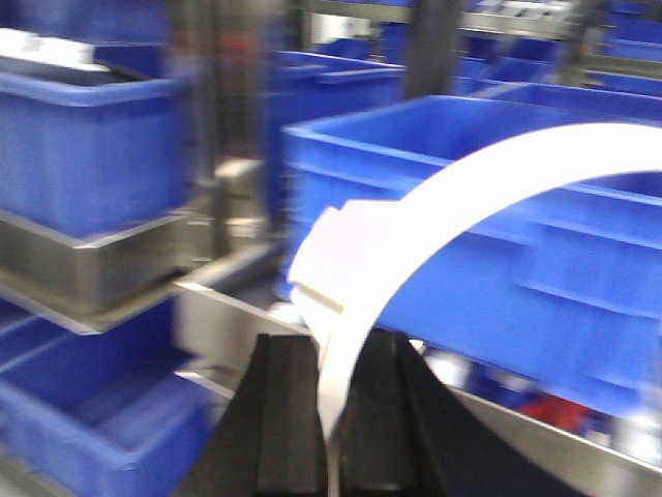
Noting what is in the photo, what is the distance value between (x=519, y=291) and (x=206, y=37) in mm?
382

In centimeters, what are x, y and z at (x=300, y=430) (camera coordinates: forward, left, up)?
(8.4, 0.4, -3.2)

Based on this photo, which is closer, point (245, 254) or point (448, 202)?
point (448, 202)

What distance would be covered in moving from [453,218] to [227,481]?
0.219 feet

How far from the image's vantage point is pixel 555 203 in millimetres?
377

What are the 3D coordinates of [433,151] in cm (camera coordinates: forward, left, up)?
(78.7, -16.5, 12.7)

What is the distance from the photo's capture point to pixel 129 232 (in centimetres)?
55.0

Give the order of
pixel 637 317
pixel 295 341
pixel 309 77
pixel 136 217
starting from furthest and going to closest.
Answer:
pixel 309 77 → pixel 136 217 → pixel 637 317 → pixel 295 341

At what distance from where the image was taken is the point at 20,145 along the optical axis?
21.51 inches

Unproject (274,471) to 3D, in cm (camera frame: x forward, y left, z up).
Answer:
(7.6, 0.7, -3.5)

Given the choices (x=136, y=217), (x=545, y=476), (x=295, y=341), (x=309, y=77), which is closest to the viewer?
(x=545, y=476)

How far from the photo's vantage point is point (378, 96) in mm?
956

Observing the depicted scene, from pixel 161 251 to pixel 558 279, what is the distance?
1.348ft

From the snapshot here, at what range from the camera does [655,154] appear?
0.105 meters

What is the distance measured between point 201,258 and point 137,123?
17.0 cm

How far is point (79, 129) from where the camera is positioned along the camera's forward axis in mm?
522

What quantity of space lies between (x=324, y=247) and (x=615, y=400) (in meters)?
0.374

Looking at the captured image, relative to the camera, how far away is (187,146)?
0.592 meters

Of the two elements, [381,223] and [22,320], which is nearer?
[381,223]

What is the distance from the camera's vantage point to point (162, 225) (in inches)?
22.61

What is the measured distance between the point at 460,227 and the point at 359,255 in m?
0.023

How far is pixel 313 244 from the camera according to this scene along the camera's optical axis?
12.8 centimetres

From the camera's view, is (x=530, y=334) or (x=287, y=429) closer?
(x=287, y=429)
